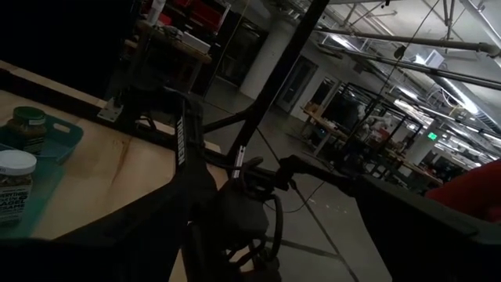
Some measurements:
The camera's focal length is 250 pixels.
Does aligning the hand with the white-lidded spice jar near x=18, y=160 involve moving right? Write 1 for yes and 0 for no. 0
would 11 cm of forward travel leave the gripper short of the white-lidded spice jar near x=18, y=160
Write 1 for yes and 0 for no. 1
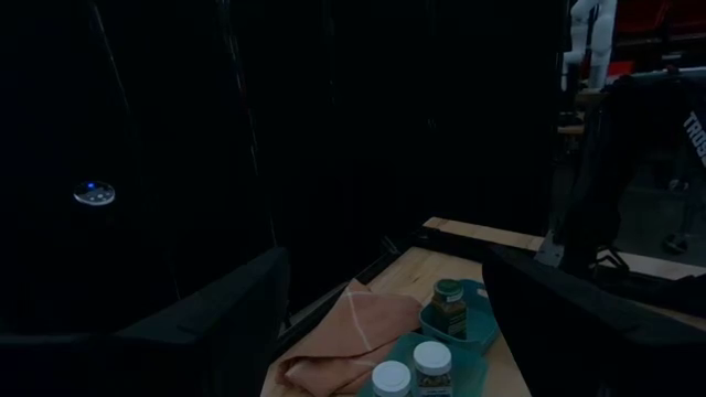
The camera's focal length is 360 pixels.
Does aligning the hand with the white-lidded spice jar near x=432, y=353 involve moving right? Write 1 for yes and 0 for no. 1
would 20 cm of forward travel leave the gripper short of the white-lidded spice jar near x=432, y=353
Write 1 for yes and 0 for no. 1
